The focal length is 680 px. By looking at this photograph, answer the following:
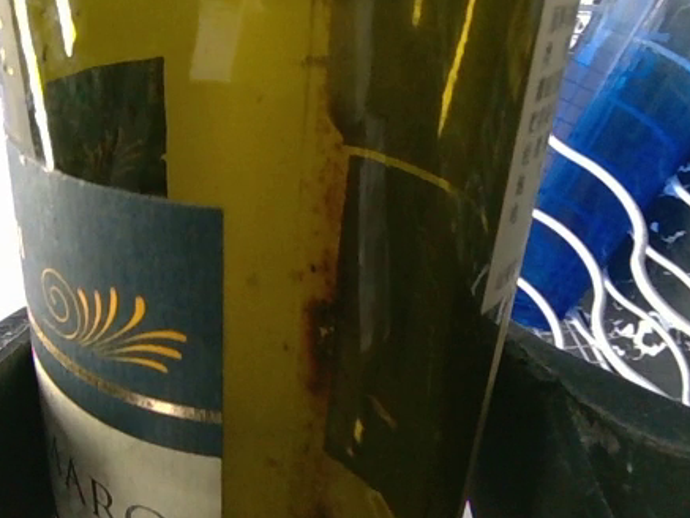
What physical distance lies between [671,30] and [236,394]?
1.078 feet

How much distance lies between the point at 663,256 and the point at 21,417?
0.394 metres

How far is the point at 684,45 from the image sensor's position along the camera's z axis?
337 millimetres

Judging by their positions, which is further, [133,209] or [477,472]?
[477,472]

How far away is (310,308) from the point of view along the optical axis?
0.245 feet

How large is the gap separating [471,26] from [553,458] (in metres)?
0.060

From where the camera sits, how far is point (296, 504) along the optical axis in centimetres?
8.6

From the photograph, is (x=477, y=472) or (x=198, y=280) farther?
(x=477, y=472)

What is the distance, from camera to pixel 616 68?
349 mm

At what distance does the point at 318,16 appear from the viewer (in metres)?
0.062

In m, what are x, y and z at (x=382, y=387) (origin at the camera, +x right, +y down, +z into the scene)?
(0.004, 0.015, 0.082)

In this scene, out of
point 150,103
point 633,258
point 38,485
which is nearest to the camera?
point 150,103

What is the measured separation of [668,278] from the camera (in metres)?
0.417

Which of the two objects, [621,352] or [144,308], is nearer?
[144,308]

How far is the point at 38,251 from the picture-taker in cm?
7.8

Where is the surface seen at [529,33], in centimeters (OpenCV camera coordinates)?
(1.9, -2.3, 7.1)

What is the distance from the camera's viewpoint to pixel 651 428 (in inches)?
3.21

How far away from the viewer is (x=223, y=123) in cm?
6.6

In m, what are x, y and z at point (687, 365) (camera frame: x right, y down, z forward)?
(0.192, 0.059, 0.408)

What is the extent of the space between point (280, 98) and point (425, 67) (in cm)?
1.5

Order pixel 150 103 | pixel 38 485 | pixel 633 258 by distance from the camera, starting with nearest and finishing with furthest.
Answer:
pixel 150 103, pixel 38 485, pixel 633 258
